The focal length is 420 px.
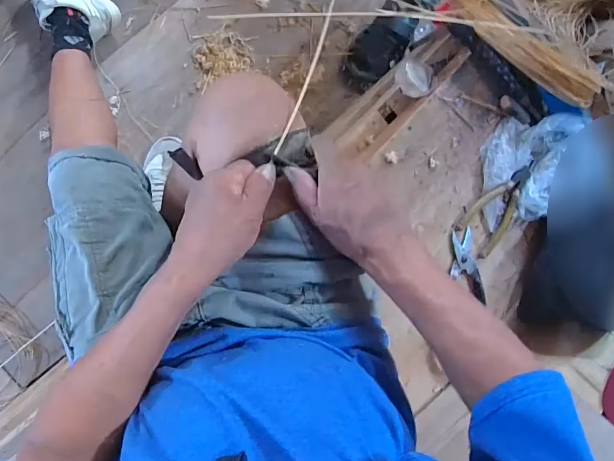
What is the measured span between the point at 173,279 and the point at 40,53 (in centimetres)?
67.0

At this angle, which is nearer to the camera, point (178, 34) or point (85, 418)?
point (85, 418)

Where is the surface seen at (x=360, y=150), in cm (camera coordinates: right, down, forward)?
(8.0, -11.4, 60.1)

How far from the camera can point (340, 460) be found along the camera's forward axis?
26.0cm

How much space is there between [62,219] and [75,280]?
81 millimetres

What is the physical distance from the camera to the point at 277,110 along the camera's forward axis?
0.386 metres

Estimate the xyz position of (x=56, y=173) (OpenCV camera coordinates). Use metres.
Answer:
(-0.309, -0.072, 0.452)

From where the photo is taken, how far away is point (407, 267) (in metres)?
0.350

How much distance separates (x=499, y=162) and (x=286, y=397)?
0.464m

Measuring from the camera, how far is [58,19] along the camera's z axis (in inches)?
22.08

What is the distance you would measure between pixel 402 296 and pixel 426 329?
0.035m

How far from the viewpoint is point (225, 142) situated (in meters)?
0.376

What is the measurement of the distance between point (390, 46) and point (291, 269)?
23.52 inches

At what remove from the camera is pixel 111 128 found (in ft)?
1.868

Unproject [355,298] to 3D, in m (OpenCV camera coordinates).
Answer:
(0.051, 0.068, 0.422)

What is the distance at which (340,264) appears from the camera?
1.360 ft

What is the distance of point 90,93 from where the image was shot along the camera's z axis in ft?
1.825

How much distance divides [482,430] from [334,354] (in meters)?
0.152

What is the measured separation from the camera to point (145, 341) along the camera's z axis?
11.95 inches
